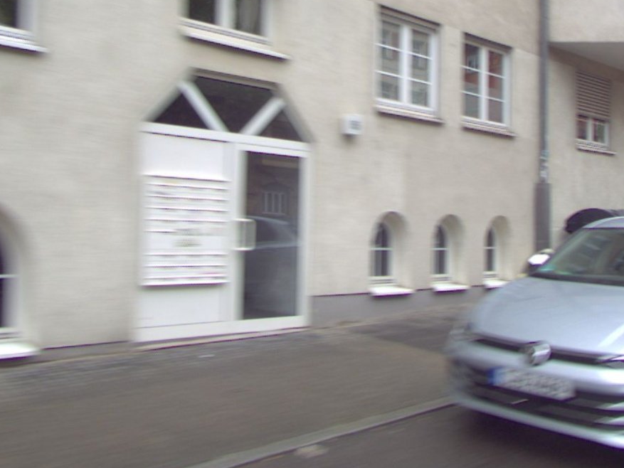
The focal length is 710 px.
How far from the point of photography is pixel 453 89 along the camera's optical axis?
32.2 feet

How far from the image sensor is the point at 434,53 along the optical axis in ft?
31.7

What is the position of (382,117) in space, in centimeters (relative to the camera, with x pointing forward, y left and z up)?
(887, -89, 141)

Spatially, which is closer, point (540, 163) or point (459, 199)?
point (459, 199)

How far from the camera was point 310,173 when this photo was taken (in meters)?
8.20

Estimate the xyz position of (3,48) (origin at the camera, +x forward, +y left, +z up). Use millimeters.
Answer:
(5854, 2596, 1500)

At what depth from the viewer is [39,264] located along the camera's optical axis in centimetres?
612

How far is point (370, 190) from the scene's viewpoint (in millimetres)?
8765

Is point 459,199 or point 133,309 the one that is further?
point 459,199

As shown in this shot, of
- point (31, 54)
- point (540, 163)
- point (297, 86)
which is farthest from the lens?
point (540, 163)

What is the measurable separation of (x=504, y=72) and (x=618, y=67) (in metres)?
3.50

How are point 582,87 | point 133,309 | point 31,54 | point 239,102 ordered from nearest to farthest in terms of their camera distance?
point 31,54 → point 133,309 → point 239,102 → point 582,87

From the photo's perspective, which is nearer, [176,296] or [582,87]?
[176,296]

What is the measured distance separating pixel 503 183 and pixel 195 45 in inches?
217

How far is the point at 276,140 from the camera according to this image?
25.9 ft

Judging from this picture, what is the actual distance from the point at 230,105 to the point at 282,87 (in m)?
2.29

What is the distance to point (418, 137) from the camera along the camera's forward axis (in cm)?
934

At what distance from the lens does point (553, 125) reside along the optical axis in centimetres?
1152

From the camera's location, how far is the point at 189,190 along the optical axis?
23.3 feet

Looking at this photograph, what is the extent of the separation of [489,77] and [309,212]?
4784 millimetres

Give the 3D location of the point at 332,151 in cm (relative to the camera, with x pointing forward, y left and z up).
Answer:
(836, -25, 95)

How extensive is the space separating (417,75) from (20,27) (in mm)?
5489

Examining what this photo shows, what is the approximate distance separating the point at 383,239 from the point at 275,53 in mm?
3054
